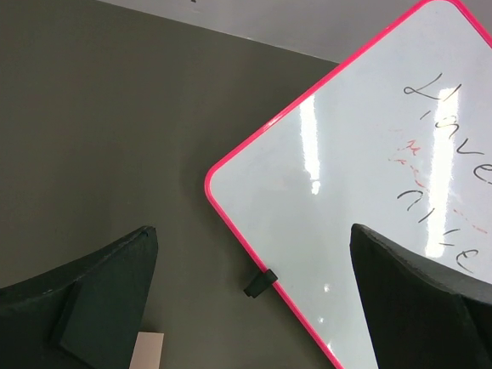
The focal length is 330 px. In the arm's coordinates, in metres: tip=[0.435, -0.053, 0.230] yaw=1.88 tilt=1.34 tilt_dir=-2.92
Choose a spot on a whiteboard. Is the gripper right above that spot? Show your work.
Whiteboard: at (397, 146)
Where the gripper would land: (180, 296)
Error right in the picture ~ 0.169 m
Error up in the picture ~ 0.125 m
Picture right, in the arm's axes = (cos(yaw), sin(yaw)) = (cos(1.88), sin(1.88)) = (-0.304, 0.953)
Picture up, in the arm's axes = (-sin(yaw), cos(yaw)) = (-0.953, -0.304)
Move = error right * picture right + error up * picture up = 0.169 * (-0.304, 0.953) + 0.125 * (-0.953, -0.304) = (-0.171, 0.123) m
Target = tip + move = (0.435, -0.053) + (-0.171, 0.123) = (0.264, 0.070) m
Length of the move = sqrt((-0.171)**2 + 0.123**2) = 0.211 m
Lined up (within 0.02 m)? 0.211 >= 0.02, so no
